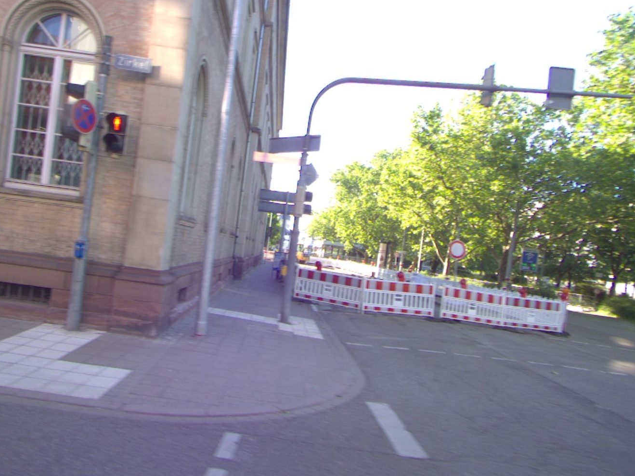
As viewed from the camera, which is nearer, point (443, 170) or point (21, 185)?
point (21, 185)

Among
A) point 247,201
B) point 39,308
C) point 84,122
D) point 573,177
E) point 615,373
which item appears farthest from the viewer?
point 573,177

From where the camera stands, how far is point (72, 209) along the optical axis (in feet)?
21.7

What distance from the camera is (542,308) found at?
15584 millimetres

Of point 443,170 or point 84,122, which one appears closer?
point 84,122

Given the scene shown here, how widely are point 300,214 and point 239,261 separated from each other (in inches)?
367

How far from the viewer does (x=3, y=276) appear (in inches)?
253

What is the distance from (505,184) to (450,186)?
23.2 ft

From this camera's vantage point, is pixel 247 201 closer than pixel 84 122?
No

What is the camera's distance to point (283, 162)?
1056cm

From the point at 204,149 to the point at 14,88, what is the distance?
3.59 meters

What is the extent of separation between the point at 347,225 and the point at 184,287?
60609 mm

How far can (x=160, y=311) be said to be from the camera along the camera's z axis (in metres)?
6.53

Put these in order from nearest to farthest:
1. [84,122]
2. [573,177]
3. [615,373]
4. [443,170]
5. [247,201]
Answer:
[84,122], [615,373], [247,201], [573,177], [443,170]

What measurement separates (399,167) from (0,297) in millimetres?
45419

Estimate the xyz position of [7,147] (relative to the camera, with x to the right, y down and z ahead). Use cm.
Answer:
(-462, -129, 674)

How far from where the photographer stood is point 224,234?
14.8m

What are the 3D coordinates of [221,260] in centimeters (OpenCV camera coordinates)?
(-306, 68, 1476)

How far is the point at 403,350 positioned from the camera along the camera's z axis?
9041 mm

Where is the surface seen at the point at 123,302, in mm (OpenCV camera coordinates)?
(-2759, 888, 6491)

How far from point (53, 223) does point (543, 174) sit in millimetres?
29654

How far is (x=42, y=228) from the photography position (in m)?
6.56

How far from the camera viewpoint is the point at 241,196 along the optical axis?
1896 cm
